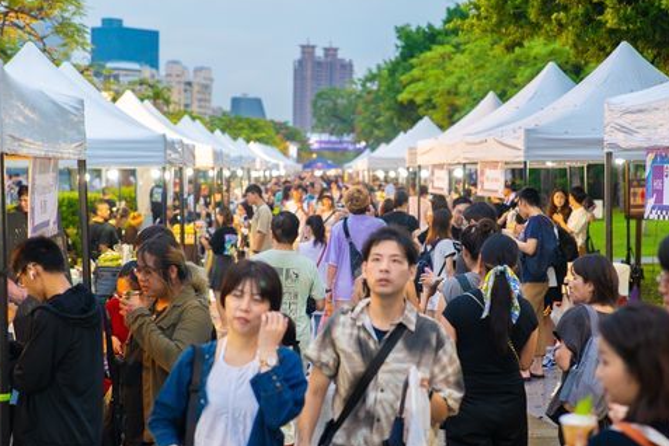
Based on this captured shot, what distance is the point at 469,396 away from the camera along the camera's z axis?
5593 mm

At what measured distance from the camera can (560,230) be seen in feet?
43.9

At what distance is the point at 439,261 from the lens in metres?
9.88

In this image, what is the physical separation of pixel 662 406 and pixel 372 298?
5.46 feet

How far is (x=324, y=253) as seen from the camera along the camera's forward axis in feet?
35.4

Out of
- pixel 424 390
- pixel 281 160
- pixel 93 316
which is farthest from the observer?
pixel 281 160

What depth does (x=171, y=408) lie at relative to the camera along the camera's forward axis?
3.92m

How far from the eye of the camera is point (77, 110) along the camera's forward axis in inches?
302

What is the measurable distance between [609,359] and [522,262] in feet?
27.5

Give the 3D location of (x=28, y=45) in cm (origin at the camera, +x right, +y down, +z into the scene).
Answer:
(-338, -196, 1232)

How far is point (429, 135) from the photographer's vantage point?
3571 cm

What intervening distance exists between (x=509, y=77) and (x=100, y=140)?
32581 mm

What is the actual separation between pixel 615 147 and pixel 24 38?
25630mm

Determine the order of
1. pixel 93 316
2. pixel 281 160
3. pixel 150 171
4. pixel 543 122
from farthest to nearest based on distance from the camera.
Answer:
pixel 281 160
pixel 150 171
pixel 543 122
pixel 93 316

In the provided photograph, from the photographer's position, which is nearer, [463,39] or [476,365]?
[476,365]

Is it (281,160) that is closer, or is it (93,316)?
(93,316)

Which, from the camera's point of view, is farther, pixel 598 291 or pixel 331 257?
pixel 331 257

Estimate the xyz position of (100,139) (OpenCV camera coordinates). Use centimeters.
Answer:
(-249, -89, 1181)

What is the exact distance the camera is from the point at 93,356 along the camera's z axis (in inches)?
207

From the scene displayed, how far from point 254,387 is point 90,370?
1.69 metres

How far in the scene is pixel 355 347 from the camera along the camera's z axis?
14.0 feet

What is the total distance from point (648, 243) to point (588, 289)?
27827mm

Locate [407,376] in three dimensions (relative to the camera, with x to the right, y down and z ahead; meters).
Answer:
(0.28, 0.58, 4.16)
